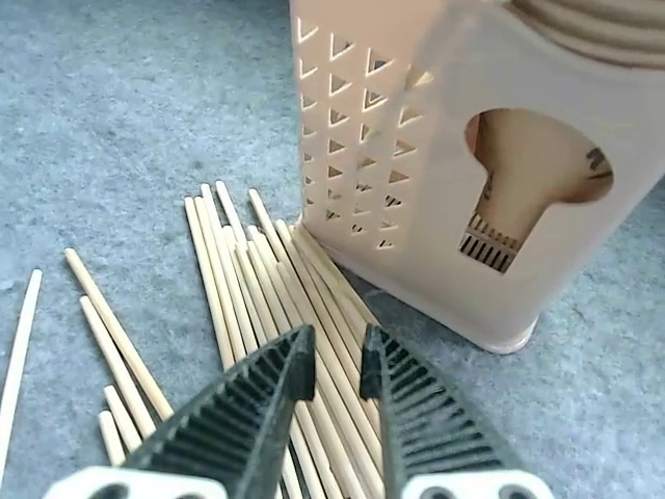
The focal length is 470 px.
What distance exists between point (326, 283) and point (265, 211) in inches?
2.52

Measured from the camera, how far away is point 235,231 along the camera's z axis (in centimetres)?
27.2

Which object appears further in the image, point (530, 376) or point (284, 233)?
point (284, 233)

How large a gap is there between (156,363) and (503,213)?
17.4cm

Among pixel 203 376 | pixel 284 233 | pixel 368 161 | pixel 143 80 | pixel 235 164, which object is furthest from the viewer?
pixel 143 80

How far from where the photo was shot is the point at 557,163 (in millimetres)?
158

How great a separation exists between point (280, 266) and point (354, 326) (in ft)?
0.174

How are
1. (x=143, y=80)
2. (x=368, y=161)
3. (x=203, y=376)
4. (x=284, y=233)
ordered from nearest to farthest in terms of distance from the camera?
(x=368, y=161) → (x=203, y=376) → (x=284, y=233) → (x=143, y=80)

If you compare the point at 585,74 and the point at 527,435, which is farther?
the point at 527,435

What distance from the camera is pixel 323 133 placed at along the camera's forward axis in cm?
20.5

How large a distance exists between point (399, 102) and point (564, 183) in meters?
0.064

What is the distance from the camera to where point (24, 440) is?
0.203m

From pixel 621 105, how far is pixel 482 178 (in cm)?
5.2

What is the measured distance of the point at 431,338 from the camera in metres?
0.244

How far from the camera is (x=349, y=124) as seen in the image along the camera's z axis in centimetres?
19.2

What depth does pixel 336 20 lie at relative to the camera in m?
0.161

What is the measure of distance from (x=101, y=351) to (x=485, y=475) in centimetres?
20.9

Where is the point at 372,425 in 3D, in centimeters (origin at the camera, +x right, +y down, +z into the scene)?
(1.2, 7.8, 20.9)

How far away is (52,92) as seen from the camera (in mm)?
344

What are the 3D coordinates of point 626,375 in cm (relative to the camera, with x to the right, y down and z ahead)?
(14.3, 6.4, 23.9)

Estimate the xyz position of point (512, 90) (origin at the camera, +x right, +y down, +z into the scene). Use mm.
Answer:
(51, -48, 142)

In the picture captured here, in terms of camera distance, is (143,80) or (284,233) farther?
(143,80)

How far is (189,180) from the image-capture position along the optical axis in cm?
30.0
